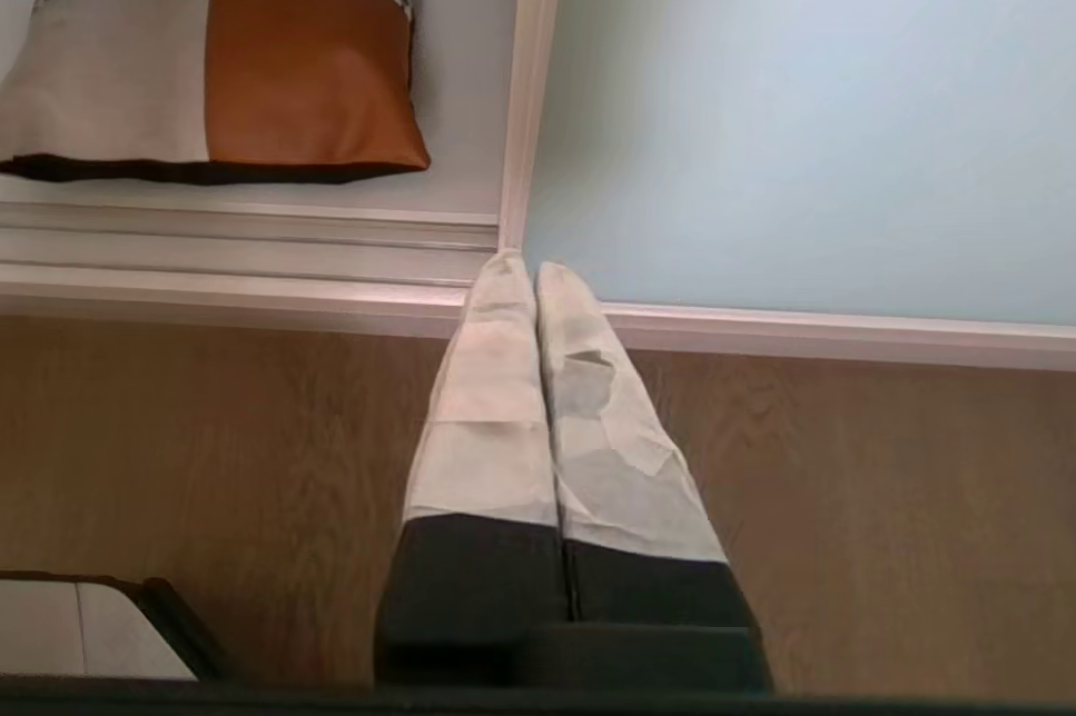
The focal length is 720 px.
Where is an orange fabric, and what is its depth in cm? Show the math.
Location: (307, 30)
Endpoints: (206, 66), (408, 72)
Size in pixels = sqrt((408 - 206)**2 + (72 - 66)**2) = 202 px
True size ~ 19.2 cm
Depth = focal length * true size / size in pixels = 720 * 19.2 / 202 = 68.4 cm
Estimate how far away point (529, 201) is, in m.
0.554
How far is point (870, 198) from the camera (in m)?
0.527
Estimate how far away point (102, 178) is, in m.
0.698
